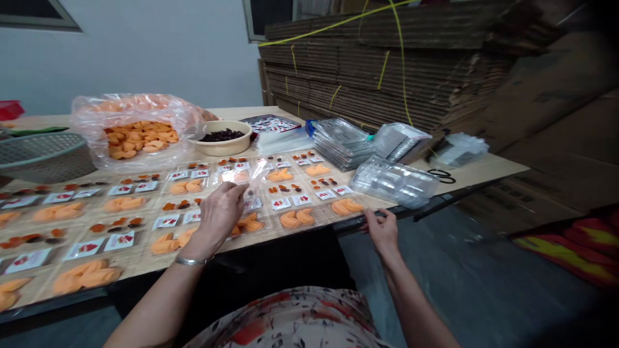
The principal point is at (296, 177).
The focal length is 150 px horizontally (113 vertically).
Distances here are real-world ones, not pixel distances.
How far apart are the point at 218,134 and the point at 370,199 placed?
682 millimetres

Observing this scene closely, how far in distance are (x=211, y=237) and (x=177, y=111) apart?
1.868 ft

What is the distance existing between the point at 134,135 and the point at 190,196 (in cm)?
47.1

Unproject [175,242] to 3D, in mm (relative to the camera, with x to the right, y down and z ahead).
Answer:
(-241, 172, 303)

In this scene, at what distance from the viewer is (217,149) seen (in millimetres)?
550

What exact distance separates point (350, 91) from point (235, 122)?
1.661ft

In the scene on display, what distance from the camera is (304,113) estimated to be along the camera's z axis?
91.7 centimetres

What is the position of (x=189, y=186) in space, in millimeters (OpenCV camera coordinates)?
(-310, 34, 443)

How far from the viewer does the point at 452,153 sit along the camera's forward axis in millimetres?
535

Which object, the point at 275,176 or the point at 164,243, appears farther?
the point at 275,176

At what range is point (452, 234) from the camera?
1133 mm

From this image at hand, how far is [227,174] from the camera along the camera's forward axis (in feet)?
1.60

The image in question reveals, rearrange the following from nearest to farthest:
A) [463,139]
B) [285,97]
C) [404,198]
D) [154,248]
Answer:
[154,248], [404,198], [463,139], [285,97]

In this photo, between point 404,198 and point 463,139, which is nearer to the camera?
point 404,198

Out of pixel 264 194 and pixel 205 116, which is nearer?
pixel 264 194

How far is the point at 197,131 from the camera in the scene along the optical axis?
52.1cm

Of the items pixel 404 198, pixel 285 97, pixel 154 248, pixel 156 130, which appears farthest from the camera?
pixel 285 97

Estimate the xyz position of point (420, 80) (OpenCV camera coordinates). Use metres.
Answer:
(0.361, -0.375, 0.436)

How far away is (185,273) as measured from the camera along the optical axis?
218mm

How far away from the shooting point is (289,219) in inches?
14.08

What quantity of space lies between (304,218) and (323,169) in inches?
9.99

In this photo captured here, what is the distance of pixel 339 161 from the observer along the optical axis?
533 mm

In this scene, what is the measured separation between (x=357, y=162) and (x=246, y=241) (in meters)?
0.46
